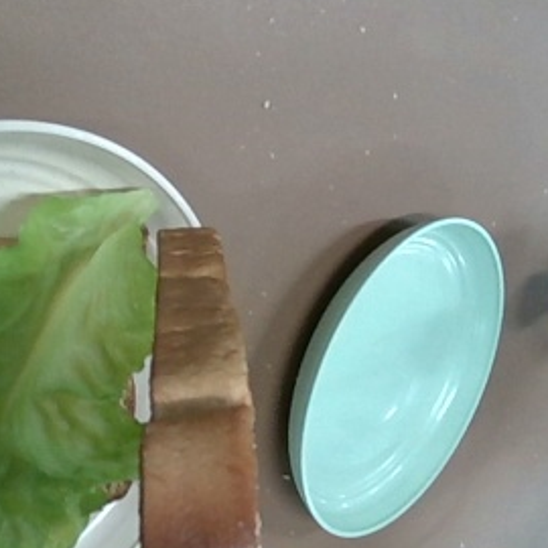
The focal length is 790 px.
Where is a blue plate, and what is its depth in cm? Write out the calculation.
Pixel: (398, 360)
Opposite edges: (327, 528), (459, 221)
Span in pixels = sqrt((459 - 327)^2 + (528 - 221)^2) = 334 px
Physical span: about 19.7 cm
Distance from the camera = focal length * physical span / span in pixels = 790 * 19.7 / 334 = 46.6 cm
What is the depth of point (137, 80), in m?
0.292
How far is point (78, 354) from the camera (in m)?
0.251
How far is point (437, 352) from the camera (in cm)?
52.4
